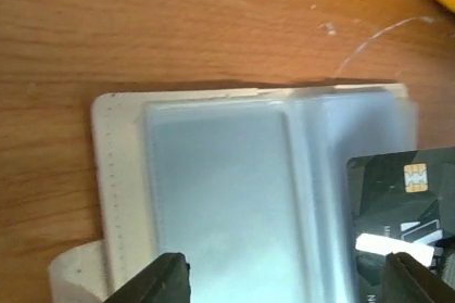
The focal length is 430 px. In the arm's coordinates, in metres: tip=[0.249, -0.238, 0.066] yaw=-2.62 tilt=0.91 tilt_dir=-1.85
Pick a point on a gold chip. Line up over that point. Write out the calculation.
Gold chip: at (422, 189)
Spot straight below the gripper: (177, 254)
Offset right in the image ≈ 0.084 m
Offset up in the image ≈ 0.020 m
Image right, in the arm's axes = (cos(yaw), sin(yaw)) = (cos(-2.62), sin(-2.62)) = (-0.867, -0.498)
Image up, in the arm's axes = (-sin(yaw), cos(yaw)) = (0.498, -0.867)
Move = offset right · image right + offset up · image up = 0.084 · (-0.867, -0.498) + 0.020 · (0.498, -0.867) = (-0.063, -0.059) m
New position = tip + move = (0.249, -0.238) + (-0.063, -0.059) = (0.186, -0.297) m
Length of the move = √((-0.063)² + (-0.059)²) = 0.086 m
Lined up to begin with (within 0.02 m)? 0.086 ≥ 0.02, so no
